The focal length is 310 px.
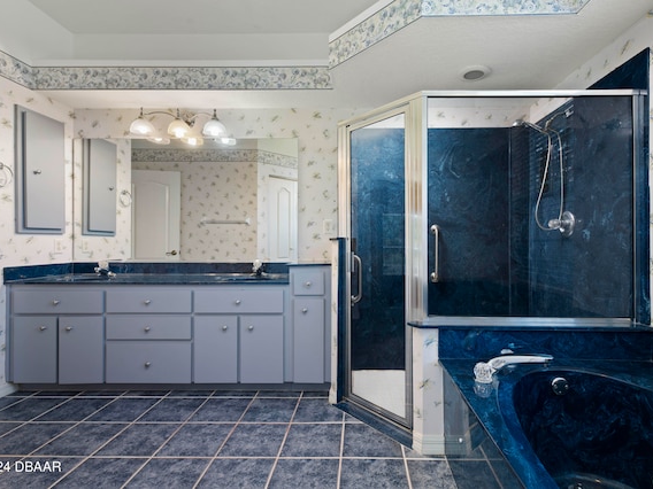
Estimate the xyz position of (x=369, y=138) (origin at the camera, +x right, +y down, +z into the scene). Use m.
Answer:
(0.30, -0.72, 2.11)

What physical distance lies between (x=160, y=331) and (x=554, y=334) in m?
2.48

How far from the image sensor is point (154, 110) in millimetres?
2711

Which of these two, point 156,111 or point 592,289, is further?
point 156,111

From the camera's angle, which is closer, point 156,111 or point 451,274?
point 451,274

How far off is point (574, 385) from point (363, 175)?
1617 millimetres

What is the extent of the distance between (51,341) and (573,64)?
155 inches

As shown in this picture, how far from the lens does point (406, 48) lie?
5.62ft

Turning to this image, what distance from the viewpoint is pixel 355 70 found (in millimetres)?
1978

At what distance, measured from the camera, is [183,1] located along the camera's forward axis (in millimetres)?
2148

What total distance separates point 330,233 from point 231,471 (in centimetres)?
172

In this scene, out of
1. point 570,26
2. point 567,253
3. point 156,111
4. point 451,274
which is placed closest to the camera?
point 570,26

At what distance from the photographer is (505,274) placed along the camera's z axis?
2300mm

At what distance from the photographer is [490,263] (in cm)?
235

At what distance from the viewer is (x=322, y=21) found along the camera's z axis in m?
2.32

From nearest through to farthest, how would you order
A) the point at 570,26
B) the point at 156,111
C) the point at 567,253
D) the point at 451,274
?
1. the point at 570,26
2. the point at 567,253
3. the point at 451,274
4. the point at 156,111

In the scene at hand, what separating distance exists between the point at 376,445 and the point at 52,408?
212cm

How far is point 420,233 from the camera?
5.48 feet

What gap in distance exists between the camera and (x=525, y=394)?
4.01 ft

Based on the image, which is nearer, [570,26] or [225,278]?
[570,26]

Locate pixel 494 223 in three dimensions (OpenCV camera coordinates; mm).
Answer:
(1283, -162, 2322)

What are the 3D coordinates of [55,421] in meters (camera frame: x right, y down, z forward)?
(-1.64, 1.08, 1.95)

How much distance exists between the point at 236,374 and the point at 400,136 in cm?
199
